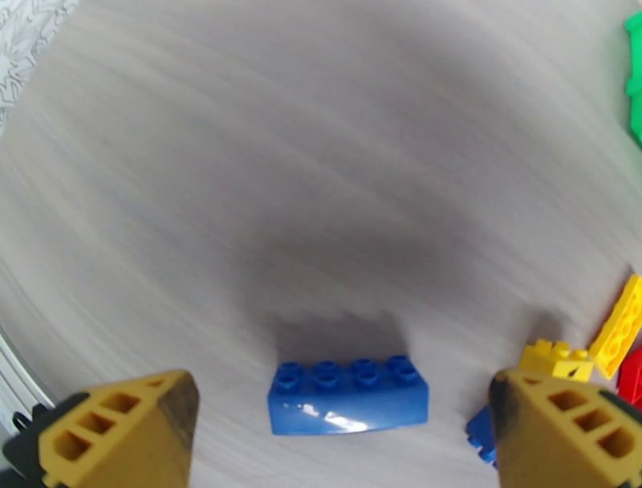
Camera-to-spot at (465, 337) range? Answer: 14.9 centimetres
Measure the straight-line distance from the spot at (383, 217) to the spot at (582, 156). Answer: 13.4 centimetres
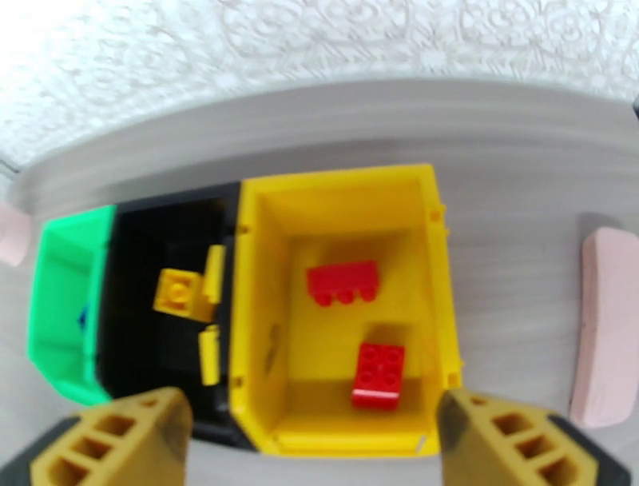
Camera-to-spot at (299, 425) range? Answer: 19.9 centimetres
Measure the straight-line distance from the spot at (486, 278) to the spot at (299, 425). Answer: 17.4 centimetres
